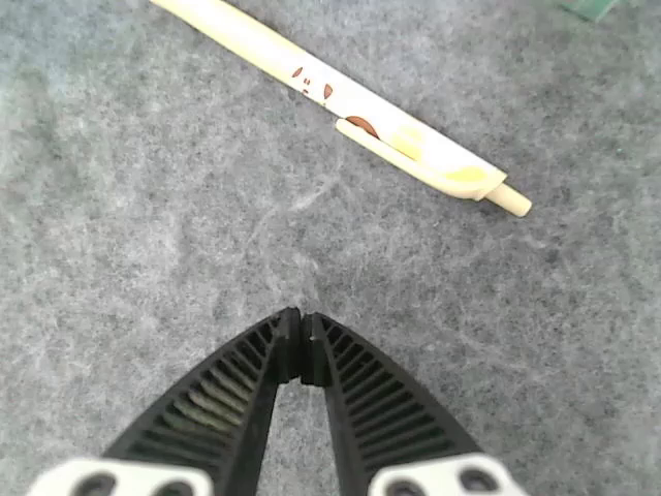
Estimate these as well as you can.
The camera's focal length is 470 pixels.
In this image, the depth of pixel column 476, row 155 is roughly 0.137 meters.
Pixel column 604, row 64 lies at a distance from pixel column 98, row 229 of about 0.158 meters.
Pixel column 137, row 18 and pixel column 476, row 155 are 0.114 meters apart.
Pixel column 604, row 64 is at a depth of 0.136 meters.
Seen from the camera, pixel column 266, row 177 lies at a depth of 0.142 meters.
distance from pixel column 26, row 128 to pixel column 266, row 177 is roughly 0.080 meters
